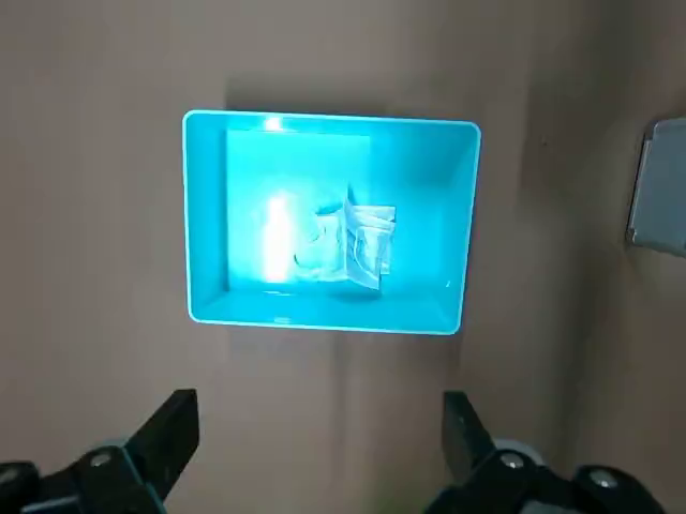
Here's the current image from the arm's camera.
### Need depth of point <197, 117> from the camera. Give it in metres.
It's roughly 0.457 metres from the lens.

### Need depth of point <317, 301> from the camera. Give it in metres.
It's roughly 0.569 metres from the lens.

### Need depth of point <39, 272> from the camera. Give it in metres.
It's roughly 0.588 metres from the lens.

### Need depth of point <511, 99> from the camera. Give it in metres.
It's roughly 0.530 metres from the lens.

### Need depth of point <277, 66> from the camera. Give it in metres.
It's roughly 0.527 metres from the lens.

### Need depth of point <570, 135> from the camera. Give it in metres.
It's roughly 0.539 metres from the lens.

